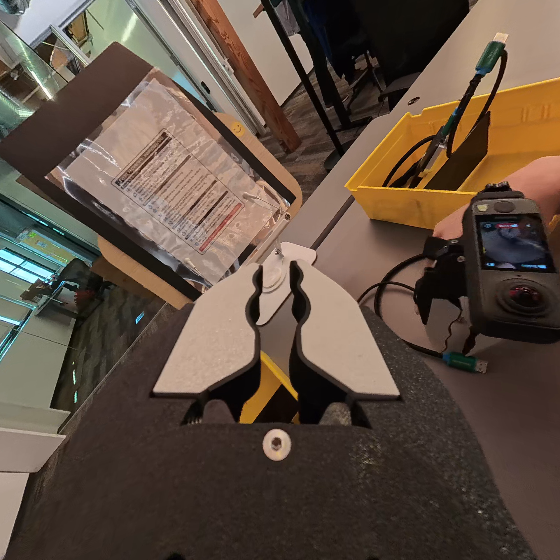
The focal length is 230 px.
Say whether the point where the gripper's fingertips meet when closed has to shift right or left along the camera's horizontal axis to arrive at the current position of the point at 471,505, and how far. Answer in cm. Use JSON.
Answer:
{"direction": "right", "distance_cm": 3.8}

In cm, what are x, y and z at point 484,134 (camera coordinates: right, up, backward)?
(35.3, 25.2, -40.5)

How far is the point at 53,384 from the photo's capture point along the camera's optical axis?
337.2 cm

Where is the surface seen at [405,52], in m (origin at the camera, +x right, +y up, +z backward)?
(0.576, 1.039, -1.075)

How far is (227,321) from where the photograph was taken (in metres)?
0.086

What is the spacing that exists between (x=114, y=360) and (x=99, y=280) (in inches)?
115.36

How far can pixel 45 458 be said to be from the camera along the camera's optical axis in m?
2.377

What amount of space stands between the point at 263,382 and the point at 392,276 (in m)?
0.308

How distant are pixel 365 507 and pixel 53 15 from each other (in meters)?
4.408

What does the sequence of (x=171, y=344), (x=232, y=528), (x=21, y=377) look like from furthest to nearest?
(x=21, y=377), (x=171, y=344), (x=232, y=528)

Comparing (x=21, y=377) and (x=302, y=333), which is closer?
(x=302, y=333)

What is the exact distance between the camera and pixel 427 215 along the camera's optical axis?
0.390 metres

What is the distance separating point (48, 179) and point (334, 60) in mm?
3003

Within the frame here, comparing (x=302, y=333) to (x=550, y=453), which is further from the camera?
(x=550, y=453)

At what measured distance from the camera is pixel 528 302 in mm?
140

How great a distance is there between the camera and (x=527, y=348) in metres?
0.265

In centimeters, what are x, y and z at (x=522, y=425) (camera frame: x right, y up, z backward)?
(24.4, -14.6, -23.6)

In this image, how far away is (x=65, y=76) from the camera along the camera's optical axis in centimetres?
295.9

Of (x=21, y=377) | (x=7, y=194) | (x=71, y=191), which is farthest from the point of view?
(x=7, y=194)

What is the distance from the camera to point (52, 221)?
4.976 m

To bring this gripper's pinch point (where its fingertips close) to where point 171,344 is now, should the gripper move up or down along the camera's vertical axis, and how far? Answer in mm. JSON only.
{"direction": "down", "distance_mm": 30}

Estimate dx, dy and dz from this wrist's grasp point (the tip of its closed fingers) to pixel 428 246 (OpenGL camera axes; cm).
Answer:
(16.4, 2.9, -11.4)

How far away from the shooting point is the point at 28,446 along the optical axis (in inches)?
89.21

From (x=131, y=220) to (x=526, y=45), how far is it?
3.283ft

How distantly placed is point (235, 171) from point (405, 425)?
0.463 m

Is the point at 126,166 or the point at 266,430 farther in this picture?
the point at 126,166

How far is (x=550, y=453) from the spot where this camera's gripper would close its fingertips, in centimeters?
31.2
